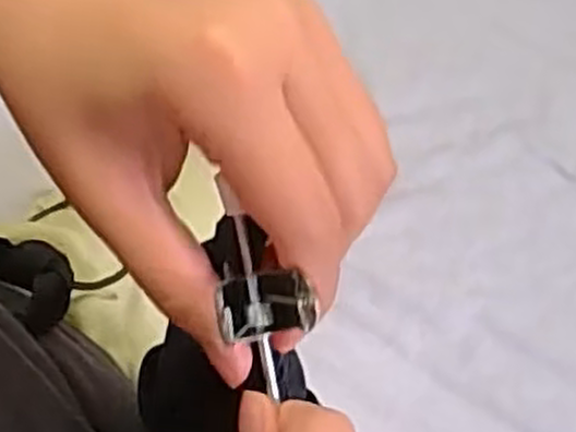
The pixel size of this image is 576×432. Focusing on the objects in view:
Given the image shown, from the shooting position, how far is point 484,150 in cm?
91.8

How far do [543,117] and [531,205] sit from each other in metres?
0.101

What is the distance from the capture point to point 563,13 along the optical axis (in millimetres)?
984

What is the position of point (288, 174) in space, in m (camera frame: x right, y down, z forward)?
(0.000, -0.009, 0.193)

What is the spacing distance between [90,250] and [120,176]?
35.8 cm

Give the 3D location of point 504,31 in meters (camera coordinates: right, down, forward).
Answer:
(0.234, -0.196, 0.963)

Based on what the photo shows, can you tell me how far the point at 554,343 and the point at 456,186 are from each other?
0.188m

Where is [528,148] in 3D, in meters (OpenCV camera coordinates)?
(0.253, -0.069, 0.923)

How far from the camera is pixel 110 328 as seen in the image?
51.0 centimetres

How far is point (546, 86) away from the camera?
0.948 m

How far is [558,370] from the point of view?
32.27 inches

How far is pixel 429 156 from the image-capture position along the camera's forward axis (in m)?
0.903

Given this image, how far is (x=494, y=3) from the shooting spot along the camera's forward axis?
976 millimetres

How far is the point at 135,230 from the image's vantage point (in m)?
0.210

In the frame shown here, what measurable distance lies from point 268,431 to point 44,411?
6.10 inches

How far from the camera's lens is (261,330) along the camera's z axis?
0.700ft
